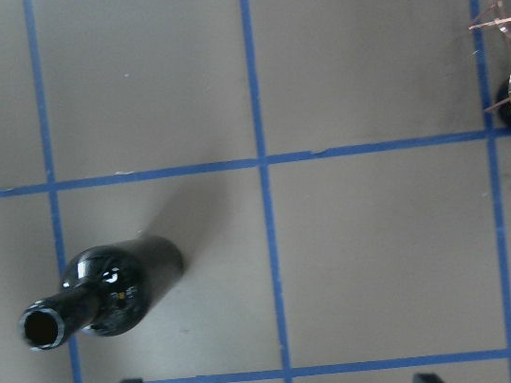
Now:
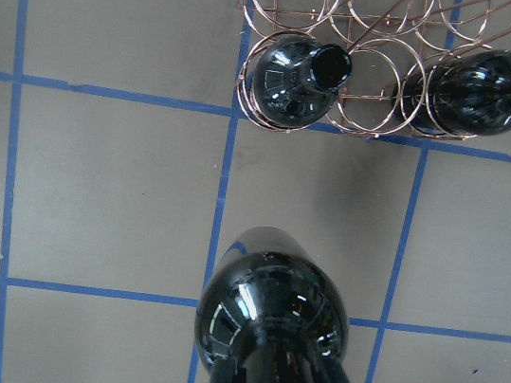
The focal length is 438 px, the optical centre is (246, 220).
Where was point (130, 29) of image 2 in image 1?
[362, 84]
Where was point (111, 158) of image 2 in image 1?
[371, 216]
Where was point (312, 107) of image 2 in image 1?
out of view
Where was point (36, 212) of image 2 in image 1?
[307, 292]
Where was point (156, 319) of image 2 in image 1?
[460, 381]
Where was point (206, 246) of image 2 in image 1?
[496, 284]
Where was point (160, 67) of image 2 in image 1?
[401, 111]
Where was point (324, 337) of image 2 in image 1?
out of view
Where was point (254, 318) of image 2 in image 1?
out of view
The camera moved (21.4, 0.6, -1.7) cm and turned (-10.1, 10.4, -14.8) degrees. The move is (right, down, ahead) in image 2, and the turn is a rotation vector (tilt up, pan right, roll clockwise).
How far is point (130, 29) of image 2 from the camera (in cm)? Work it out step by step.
In image 1: (362, 84)
Lens distortion: small
Corrected for the turn = (362, 84) rotated by (10.1, -10.4, 14.8) degrees = (327, 28)
Shift in x = 327 − 130 = 197 px
Pixels from centre = 327 − 246 = 81 px
Depth = (focal length × move right − pixels from centre × move ahead) / shift = (438 × 21.4 − 81 × (-1.7)) / 197 = (9373.2 − (-137.7)) / 197 = 9510.9 / 197 = 48.3 cm
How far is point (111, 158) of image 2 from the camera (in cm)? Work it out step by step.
In image 1: (371, 216)
Lens distortion: small
Corrected for the turn = (371, 216) rotated by (10.1, -10.4, 14.8) degrees = (297, 162)
Shift in x = 297 − 111 = 186 px
Pixels from centre = 297 − 246 = 51 px
Depth = (focal length × move right − pixels from centre × move ahead) / shift = (438 × 21.4 − 51 × (-1.7)) / 186 = (9373.2 − (-86.7)) / 186 = 9459.9 / 186 = 50.9 cm
